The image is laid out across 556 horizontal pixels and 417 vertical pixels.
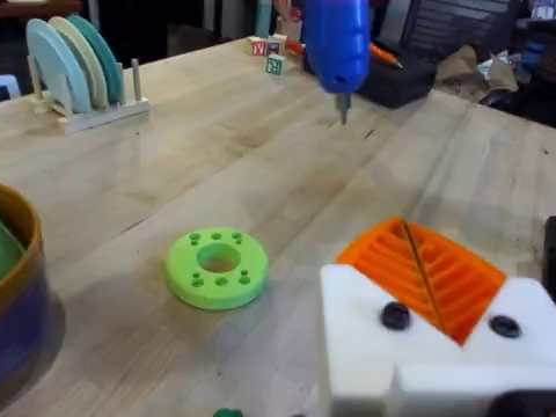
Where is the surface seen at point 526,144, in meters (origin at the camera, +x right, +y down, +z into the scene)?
(0.456, -0.118, 0.751)

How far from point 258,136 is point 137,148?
169 mm

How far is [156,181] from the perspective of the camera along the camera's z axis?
1.603ft

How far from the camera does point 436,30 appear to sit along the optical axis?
1603 mm

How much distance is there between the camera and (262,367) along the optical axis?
31.4 centimetres

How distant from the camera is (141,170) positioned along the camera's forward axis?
19.76 inches

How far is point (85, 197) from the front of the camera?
17.65 inches

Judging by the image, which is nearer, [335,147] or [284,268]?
[284,268]

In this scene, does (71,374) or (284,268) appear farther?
(284,268)

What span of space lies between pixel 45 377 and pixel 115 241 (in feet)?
0.456

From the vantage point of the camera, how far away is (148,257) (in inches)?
15.36

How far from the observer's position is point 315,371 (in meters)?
0.317

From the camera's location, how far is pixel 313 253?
16.73 inches

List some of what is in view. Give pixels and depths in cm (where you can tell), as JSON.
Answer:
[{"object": "bucket", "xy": [8, 304], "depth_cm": 23.2}, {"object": "screwdriver", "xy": [337, 45]}, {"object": "green ring", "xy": [216, 266]}]

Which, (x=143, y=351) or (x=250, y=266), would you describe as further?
(x=250, y=266)

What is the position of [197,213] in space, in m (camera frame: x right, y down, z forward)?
(-0.085, 0.006, 0.452)

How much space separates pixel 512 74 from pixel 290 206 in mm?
1427

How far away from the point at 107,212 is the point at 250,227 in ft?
0.472
